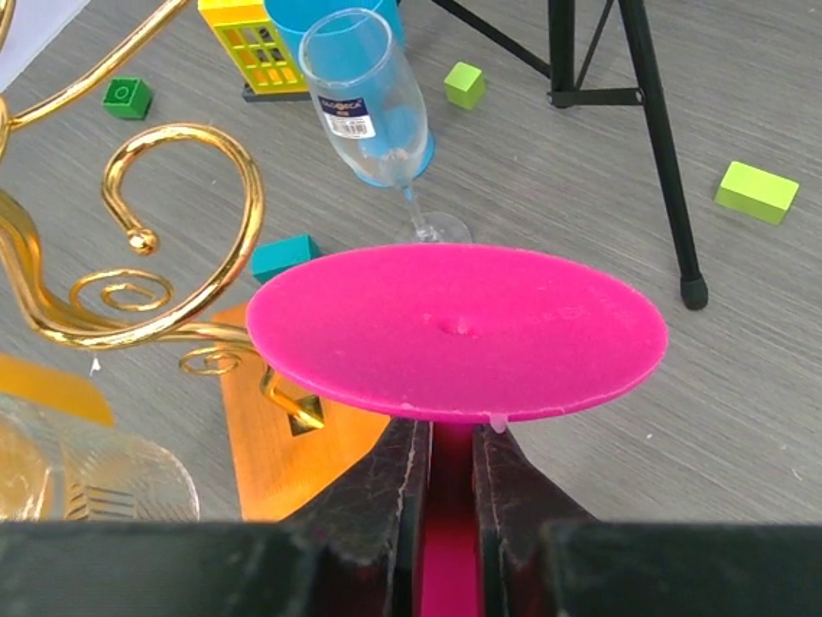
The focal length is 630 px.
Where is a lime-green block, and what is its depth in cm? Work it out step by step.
Pixel: (757, 194)
Opposite edges: (723, 181), (789, 205)
Size in the image = sqrt((789 - 723)**2 + (205 - 181)**2) = 70 px
True size ~ 4.9 cm
Distance from the camera = focal length * true size / size in the image = 630 * 4.9 / 70 = 44.1 cm
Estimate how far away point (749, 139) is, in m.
0.494
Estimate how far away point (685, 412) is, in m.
0.433
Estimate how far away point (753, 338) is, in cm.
44.2
